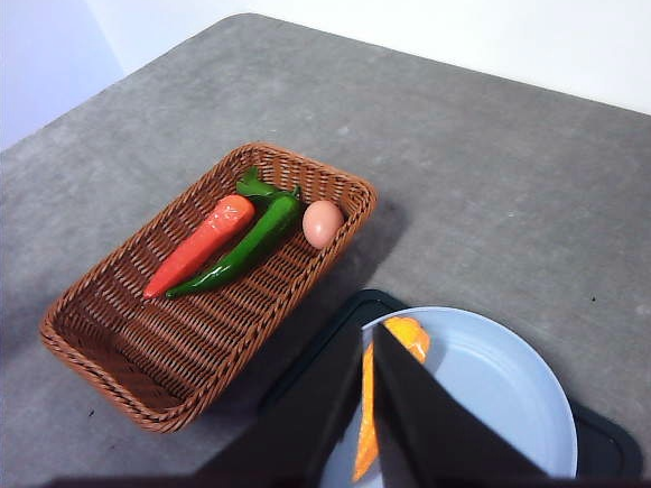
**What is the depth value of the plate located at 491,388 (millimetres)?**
~409 mm

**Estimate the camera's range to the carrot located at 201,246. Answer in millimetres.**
~517 mm

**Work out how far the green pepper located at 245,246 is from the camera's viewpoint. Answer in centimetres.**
~50.8 cm

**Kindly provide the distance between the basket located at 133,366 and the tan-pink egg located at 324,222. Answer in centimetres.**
~21.7 cm

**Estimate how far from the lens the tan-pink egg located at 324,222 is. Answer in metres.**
~0.504 m

